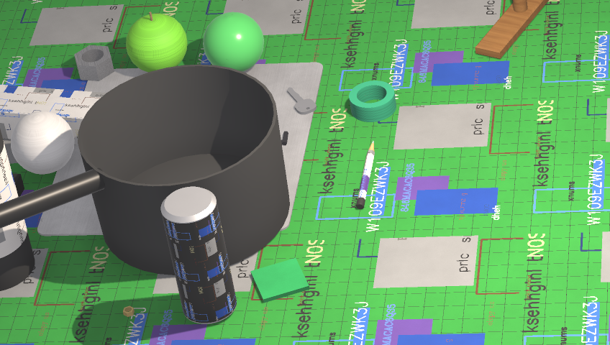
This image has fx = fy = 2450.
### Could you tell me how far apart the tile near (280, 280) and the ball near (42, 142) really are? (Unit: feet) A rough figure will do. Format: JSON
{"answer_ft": 1}

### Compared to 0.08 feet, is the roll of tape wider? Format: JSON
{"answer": true}

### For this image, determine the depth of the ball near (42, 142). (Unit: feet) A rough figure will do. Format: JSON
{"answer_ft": 8}

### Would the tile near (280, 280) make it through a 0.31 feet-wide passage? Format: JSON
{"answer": true}

